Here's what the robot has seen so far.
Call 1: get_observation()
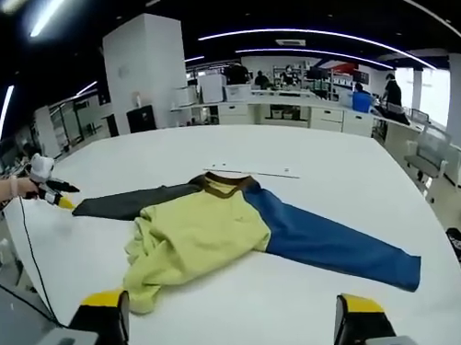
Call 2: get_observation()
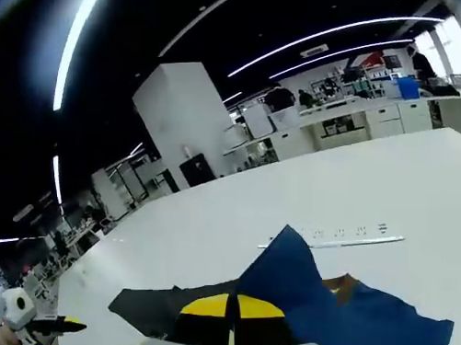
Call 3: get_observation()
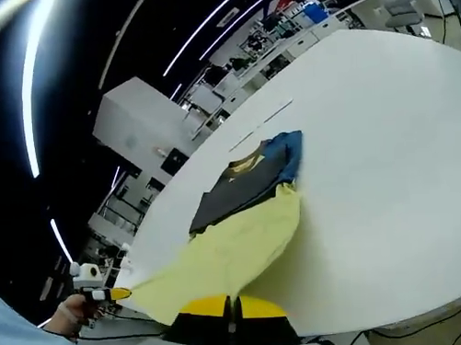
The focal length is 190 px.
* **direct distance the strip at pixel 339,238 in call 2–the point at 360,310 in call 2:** 0.16 m
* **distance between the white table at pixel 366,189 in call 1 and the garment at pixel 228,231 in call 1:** 0.40 m
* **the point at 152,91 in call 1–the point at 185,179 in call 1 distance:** 2.51 m
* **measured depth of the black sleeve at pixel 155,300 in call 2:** 0.33 m
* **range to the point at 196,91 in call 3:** 2.50 m
